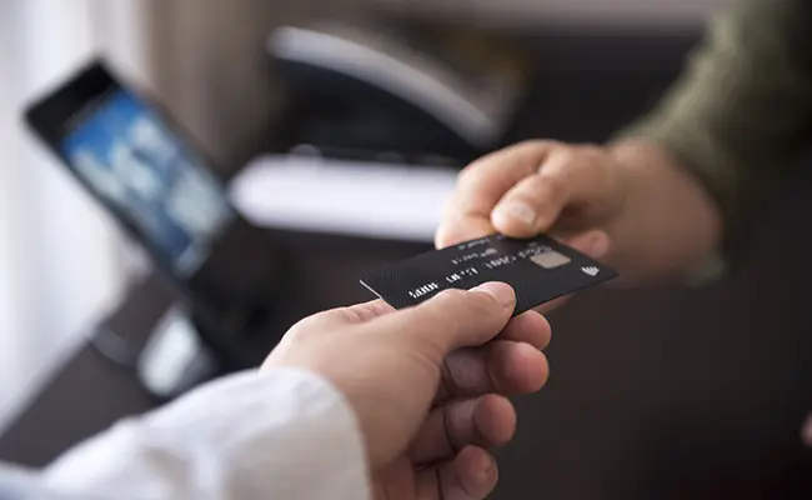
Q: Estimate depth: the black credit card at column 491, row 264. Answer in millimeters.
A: 521 millimeters
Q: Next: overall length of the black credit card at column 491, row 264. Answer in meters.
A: 0.082 meters
